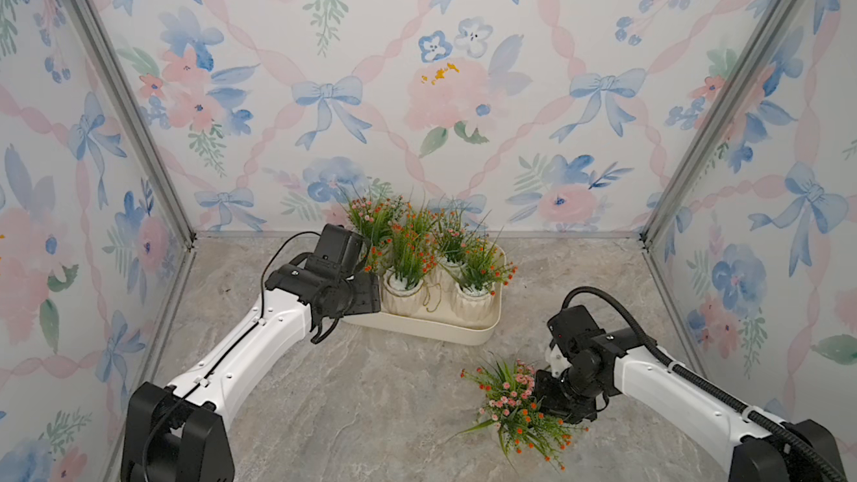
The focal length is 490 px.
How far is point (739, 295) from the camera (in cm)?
96.3
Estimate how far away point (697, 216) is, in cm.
110.4
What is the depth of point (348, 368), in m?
1.00
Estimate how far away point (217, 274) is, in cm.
115.8
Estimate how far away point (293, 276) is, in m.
0.62
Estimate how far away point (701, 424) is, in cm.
51.0
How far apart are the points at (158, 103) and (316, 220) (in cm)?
43.1
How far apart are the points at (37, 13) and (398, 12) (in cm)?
58.0
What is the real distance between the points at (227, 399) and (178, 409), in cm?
5.1
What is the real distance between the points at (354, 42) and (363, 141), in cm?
21.2
